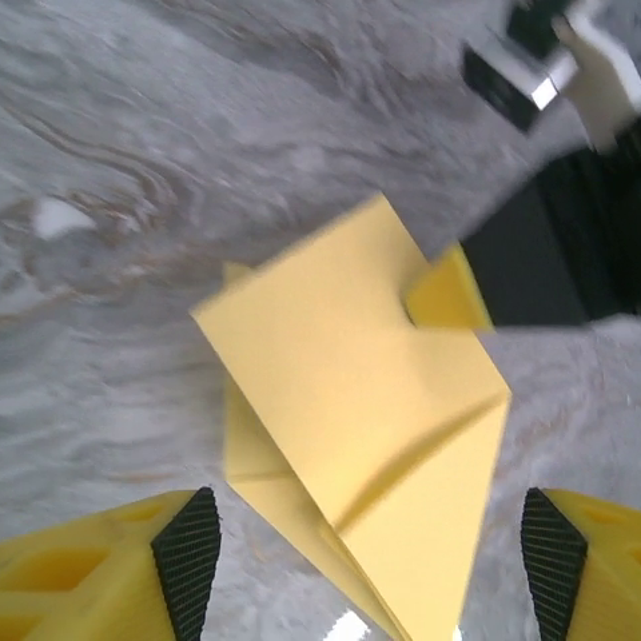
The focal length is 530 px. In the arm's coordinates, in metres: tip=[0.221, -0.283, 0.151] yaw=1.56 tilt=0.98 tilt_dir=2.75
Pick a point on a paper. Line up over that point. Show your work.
Paper: pixel (366, 417)
Spot straight below the gripper: (195, 541)
Gap right in the picture: about 0.050 m
Gap up in the picture: about 0.046 m
Picture right, in the arm's axes = (cos(yaw), sin(yaw)) = (cos(1.56), sin(1.56)) = (0.011, 1.000)
Picture up, in the arm's axes = (-sin(yaw), cos(yaw)) = (-1.000, 0.011)
Move = gap right * picture right + gap up * picture up = 0.050 * (0.011, 1.000) + 0.046 * (-1.000, 0.011) = (-0.045, 0.051) m
Target = tip + move = (0.221, -0.283) + (-0.045, 0.051) = (0.176, -0.232) m
Length of the move = sqrt((-0.045)^2 + 0.051^2) = 0.068 m
Lined up to begin with (within 0.02 m)? 0.068 >= 0.02, so no
